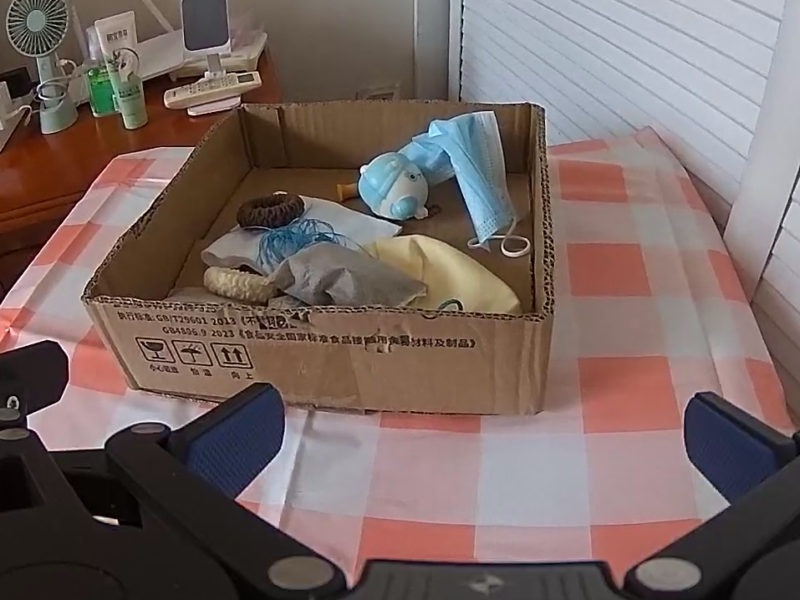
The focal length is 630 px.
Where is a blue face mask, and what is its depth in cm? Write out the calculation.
Position in the image: (463, 149)
Endpoints: (437, 120), (516, 221)
Apparent span = sqrt((516 - 437)^2 + (221 - 120)^2) = 128 px
Actual span ≈ 8.7 cm
Distance from the camera = focal length * actual span / apparent span = 630 * 8.7 / 128 = 42.8 cm
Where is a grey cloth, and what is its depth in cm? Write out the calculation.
Position in the image: (328, 273)
Endpoints: (273, 272), (407, 276)
Apparent span = sqrt((407 - 273)^2 + (276 - 272)^2) = 134 px
Actual span ≈ 8.1 cm
Distance from the camera = focal length * actual span / apparent span = 630 * 8.1 / 134 = 38.1 cm
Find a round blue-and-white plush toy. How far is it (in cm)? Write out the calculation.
Position in the image: (393, 186)
Endpoints: (359, 186), (428, 186)
Apparent span = 428 - 359 = 69 px
Actual span ≈ 5.0 cm
Distance from the camera = focal length * actual span / apparent span = 630 * 5.0 / 69 = 45.7 cm
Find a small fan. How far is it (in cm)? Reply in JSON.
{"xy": [40, 9], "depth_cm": 64.7}
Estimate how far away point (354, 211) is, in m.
0.469
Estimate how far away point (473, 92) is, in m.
1.075
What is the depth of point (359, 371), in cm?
31.0
